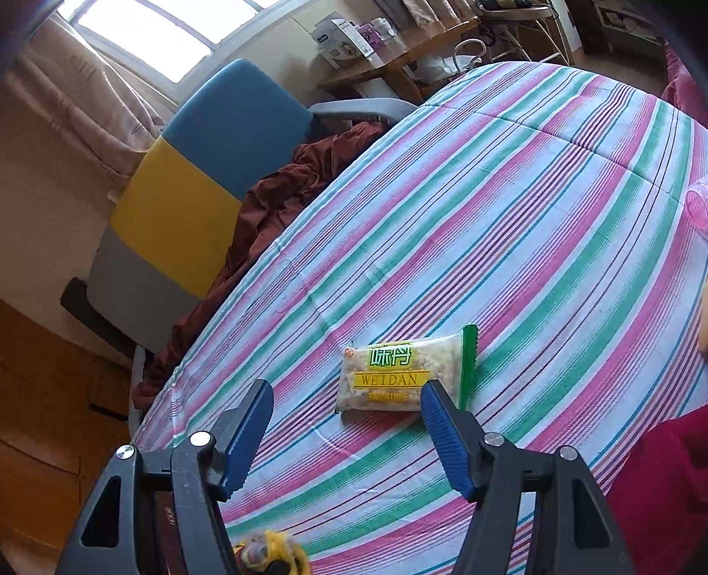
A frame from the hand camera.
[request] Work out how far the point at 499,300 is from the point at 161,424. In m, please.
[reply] 0.587 meters
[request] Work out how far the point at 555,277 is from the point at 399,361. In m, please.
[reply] 0.127 meters
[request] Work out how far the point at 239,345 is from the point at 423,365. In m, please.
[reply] 0.261 meters
